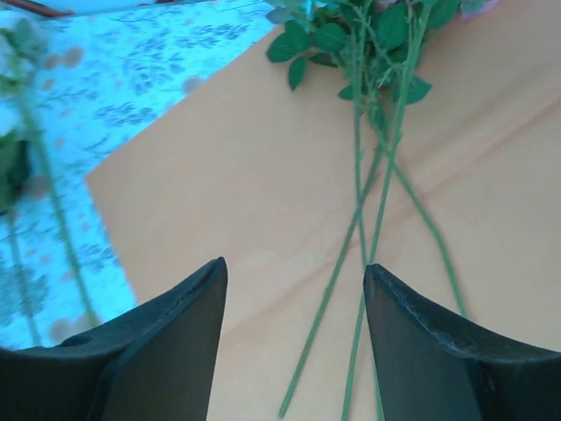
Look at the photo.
From where the camera sits, does the surface at (28, 263) lie nearer than the surface at (549, 342)? Write 1 for yes and 0 for no.
0
how far between the surface at (315, 282) and the surface at (176, 166)
My estimate is 227 mm.
Which sits closer to the camera, the surface at (315, 282) or the surface at (72, 160), in this frame?
The surface at (315, 282) is the nearer one.
how far between the surface at (549, 342) and the surface at (27, 269)
600 mm
Give me the depth of the surface at (498, 61).
Roughly 399 mm.
Depth estimate for the surface at (27, 269), please.
530 mm from the camera.
Any idea how far the surface at (498, 61) is from the surface at (72, 160)?
~539 mm
